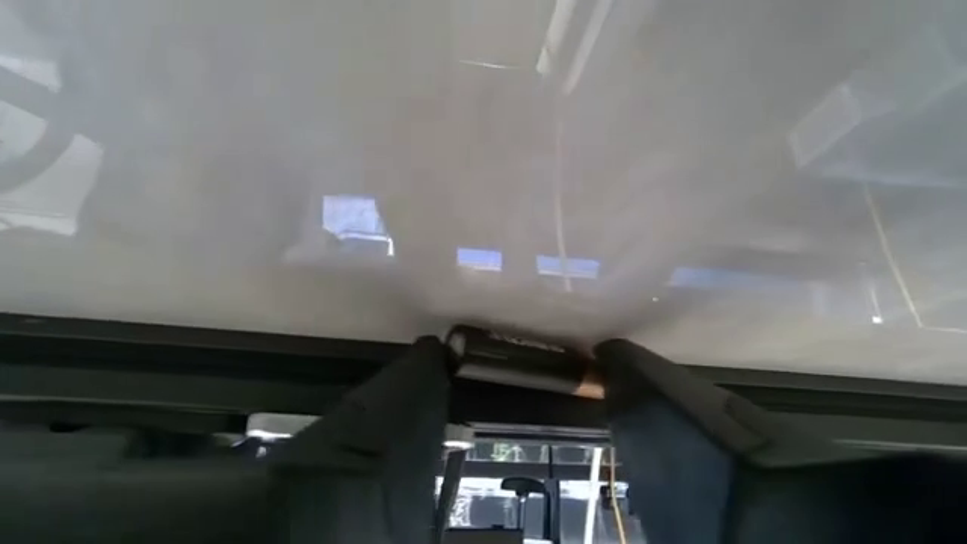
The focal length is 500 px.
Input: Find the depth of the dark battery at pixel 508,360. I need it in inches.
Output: 4.1
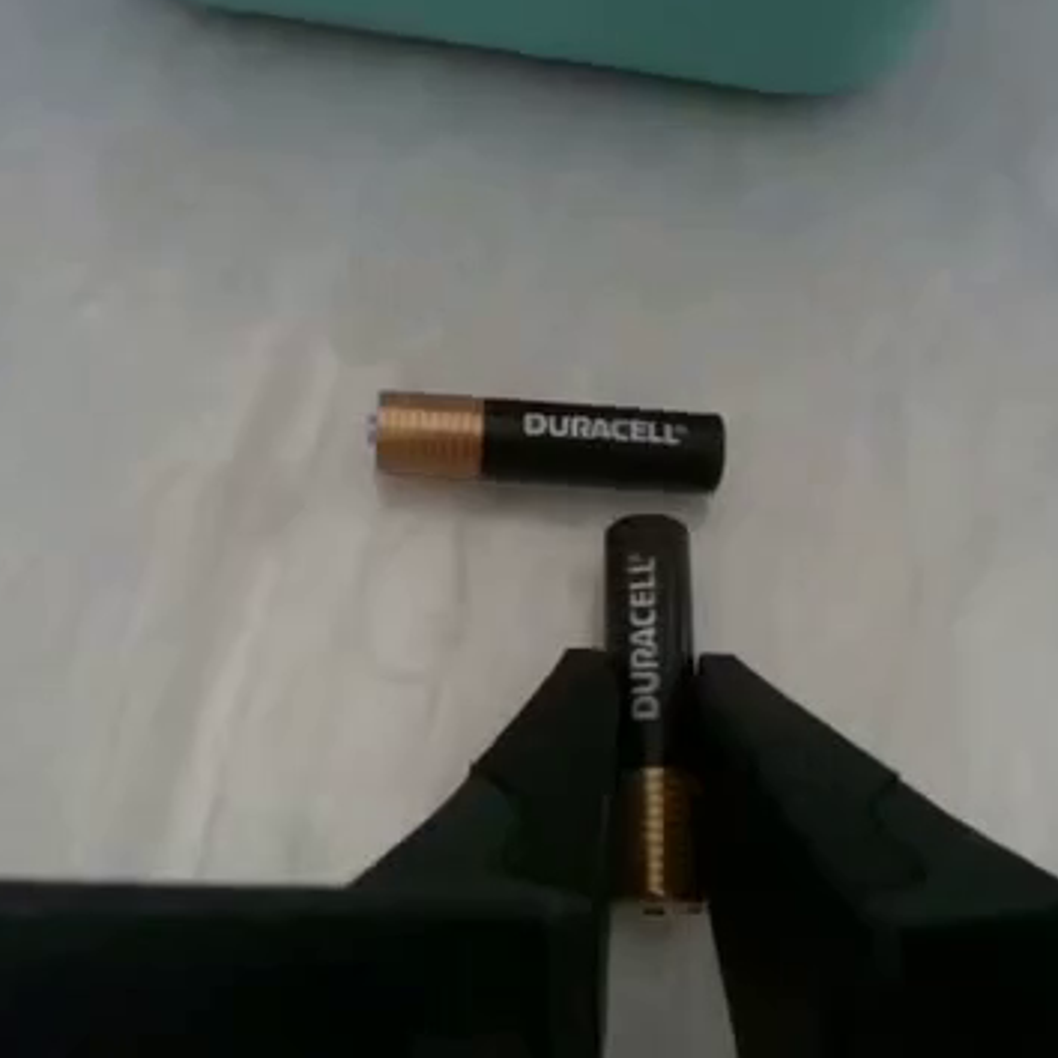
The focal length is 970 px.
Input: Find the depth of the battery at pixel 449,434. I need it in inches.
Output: 3.8
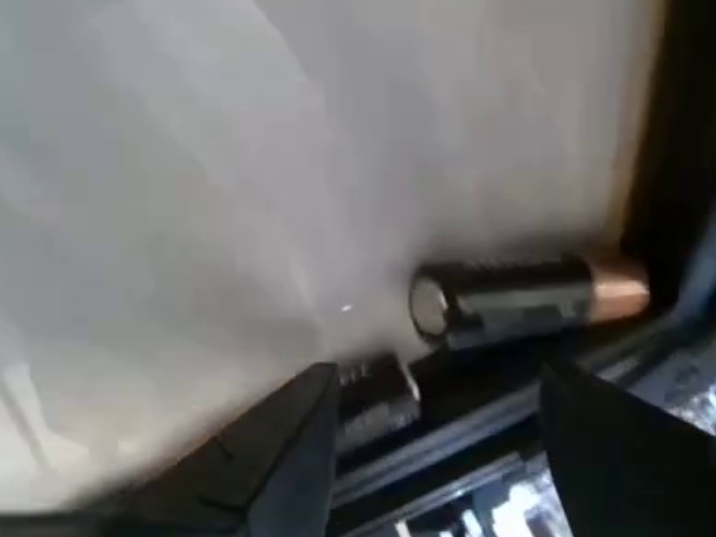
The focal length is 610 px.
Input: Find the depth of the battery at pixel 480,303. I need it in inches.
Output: 4.1
